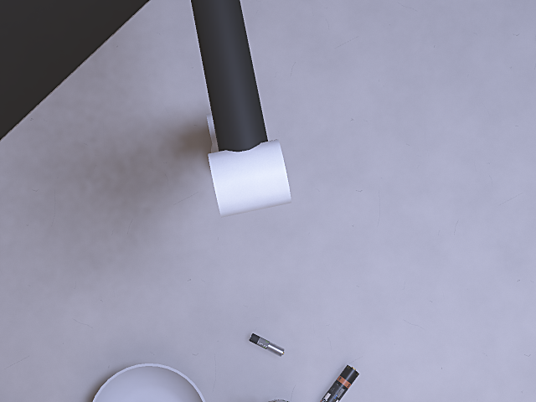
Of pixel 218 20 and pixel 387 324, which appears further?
pixel 387 324

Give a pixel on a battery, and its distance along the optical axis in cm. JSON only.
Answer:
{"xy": [341, 385], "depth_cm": 124.6}

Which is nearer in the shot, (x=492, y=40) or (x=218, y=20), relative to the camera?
(x=218, y=20)

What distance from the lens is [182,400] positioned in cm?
125.3

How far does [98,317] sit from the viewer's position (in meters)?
1.279

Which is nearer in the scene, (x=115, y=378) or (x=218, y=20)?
(x=218, y=20)

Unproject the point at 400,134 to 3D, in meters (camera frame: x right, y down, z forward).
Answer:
(0.168, -0.084, 1.312)

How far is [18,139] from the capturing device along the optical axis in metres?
1.314

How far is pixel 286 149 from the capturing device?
1310 millimetres

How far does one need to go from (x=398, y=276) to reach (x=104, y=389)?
0.383 meters

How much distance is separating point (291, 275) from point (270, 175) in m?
0.495

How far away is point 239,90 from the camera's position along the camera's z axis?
83.1cm

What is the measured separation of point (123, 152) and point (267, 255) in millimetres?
225

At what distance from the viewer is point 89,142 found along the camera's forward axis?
1313 millimetres

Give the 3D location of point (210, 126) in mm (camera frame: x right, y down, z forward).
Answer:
(-63, -83, 1145)

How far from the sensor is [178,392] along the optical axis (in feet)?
4.105

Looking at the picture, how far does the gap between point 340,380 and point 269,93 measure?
1.219ft

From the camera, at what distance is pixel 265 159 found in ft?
2.648
